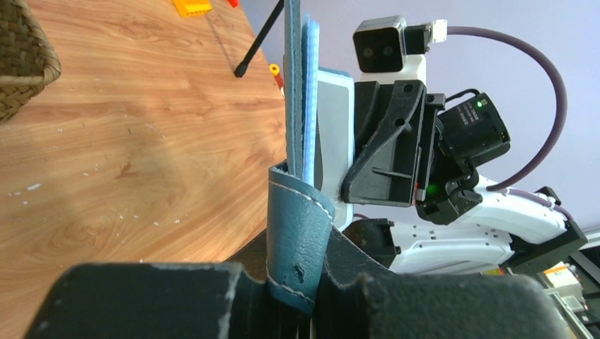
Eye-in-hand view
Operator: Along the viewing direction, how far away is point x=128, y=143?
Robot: 0.300 m
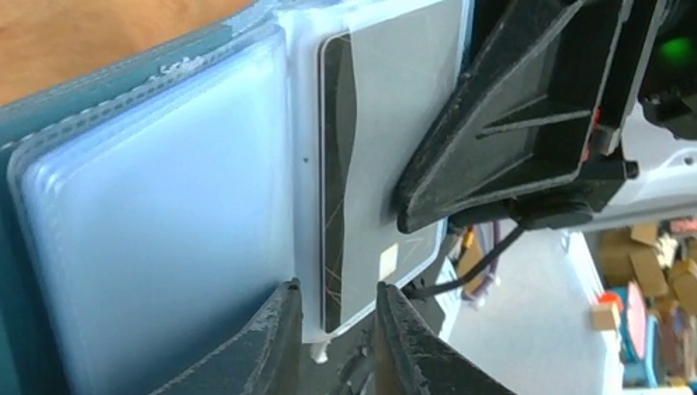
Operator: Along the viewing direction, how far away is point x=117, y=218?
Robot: 0.097 m
